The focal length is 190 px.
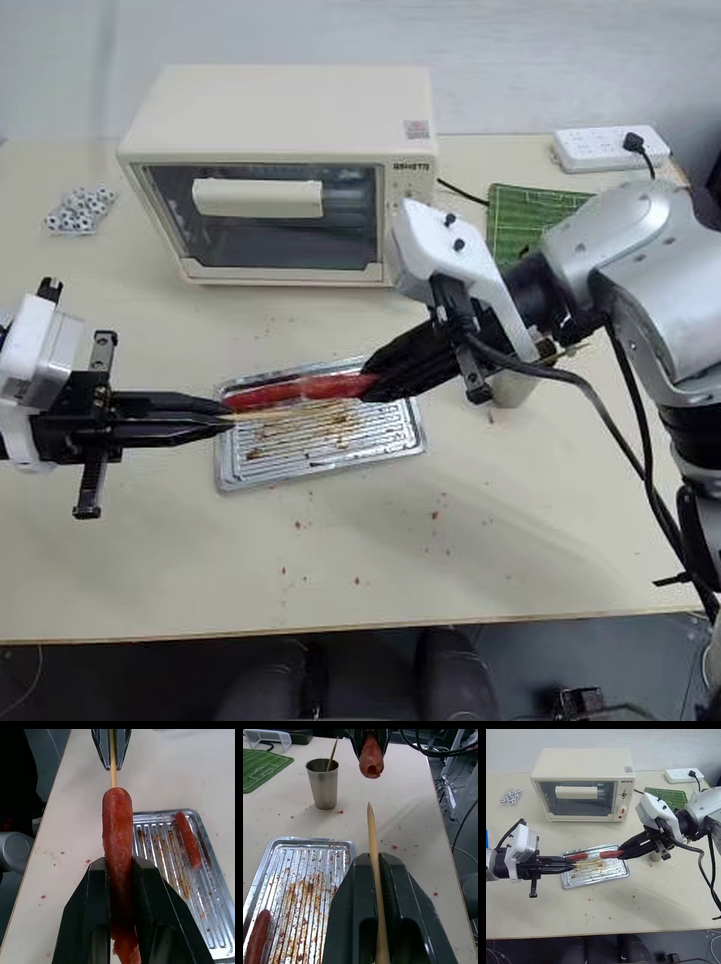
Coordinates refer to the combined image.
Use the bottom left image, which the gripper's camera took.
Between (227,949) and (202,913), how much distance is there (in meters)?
0.043

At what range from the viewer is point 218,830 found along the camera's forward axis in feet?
0.990

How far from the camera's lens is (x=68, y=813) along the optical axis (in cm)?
32.1

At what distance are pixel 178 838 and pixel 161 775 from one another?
13.8cm

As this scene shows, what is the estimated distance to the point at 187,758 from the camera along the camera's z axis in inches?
15.04

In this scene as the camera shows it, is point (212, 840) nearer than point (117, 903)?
No

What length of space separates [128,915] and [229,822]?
290 millimetres

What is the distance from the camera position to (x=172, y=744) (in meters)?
0.402

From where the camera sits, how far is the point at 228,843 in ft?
0.957

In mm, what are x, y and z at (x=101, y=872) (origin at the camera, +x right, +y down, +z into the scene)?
(-7, 11, 79)

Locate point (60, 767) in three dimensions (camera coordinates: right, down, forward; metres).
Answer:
(-0.111, -0.155, 0.373)

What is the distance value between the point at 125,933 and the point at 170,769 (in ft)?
1.150

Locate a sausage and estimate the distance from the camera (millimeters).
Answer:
[117,827], 87 millimeters

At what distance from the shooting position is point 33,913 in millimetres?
253

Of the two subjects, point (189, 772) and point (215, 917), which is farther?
point (189, 772)

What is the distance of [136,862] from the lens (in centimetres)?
8.7

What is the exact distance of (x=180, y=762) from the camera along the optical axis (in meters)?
0.377
